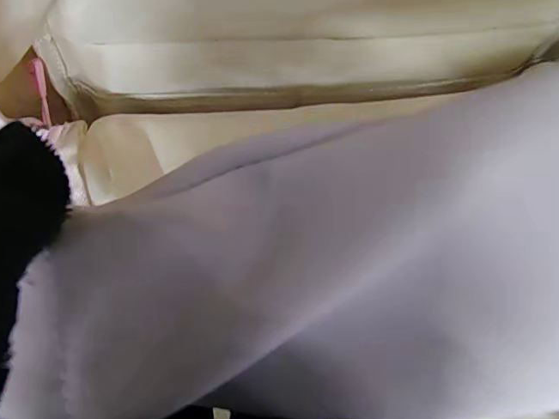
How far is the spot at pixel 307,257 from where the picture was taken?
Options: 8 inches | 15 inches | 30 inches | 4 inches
4 inches
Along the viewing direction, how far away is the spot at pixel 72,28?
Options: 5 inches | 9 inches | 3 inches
9 inches
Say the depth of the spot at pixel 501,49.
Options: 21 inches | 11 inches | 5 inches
11 inches
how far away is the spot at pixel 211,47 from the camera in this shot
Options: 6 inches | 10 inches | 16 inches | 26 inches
10 inches
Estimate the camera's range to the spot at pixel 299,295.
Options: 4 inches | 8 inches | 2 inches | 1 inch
4 inches
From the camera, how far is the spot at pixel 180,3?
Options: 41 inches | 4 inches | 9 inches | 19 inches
9 inches
